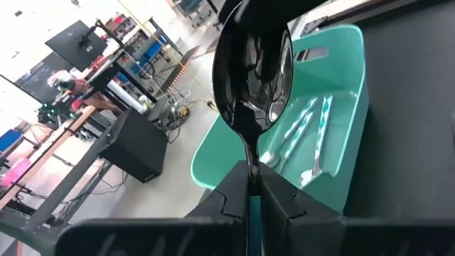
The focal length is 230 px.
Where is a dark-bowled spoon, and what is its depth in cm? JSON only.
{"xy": [253, 65], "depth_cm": 9.5}
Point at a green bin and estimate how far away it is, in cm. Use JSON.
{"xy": [329, 75], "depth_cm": 39.3}
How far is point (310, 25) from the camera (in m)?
0.602
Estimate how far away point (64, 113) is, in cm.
253.7
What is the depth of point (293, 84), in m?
0.443
